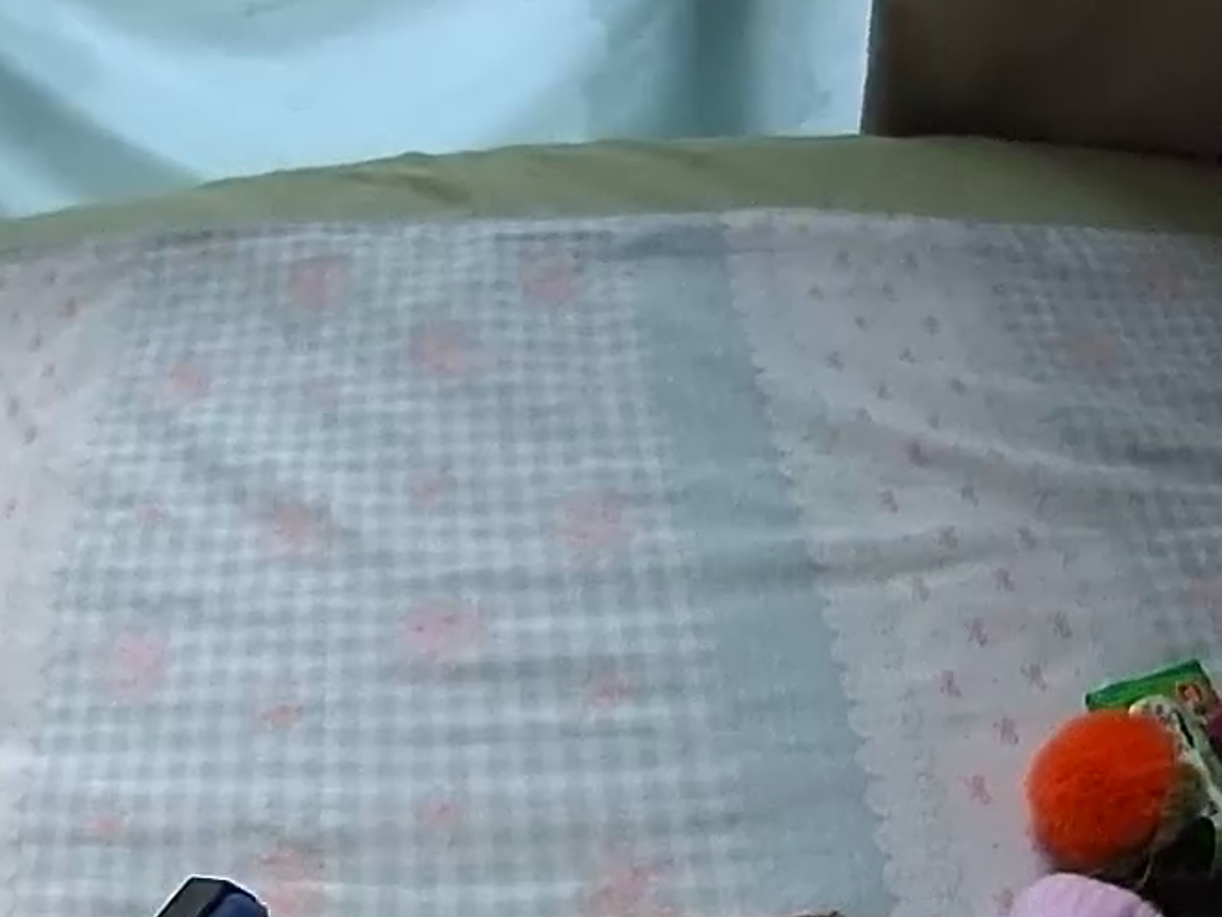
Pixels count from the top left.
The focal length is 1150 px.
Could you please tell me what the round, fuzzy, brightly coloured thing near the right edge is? It looks like a fluffy orange pompom.
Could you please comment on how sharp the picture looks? The picture is rather soft and slightly blurry, with fine details of the fabric pattern smeared.
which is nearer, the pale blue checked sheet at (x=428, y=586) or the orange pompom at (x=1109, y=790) orange pompom
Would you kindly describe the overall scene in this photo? A pale patterned cloth with checks, pink motifs and scalloped borders covers most of the view, with a strip of olive-green fabric along its far edge. Light blue fabric hangs behind it, beside a dark brown area in the upper right. A few colourful items are gathered in the lower right corner, and part of a dark object shows at the bottom left.
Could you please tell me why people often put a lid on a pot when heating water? A lid traps heat and steam, so the water comes to a boil faster and uses less energy.
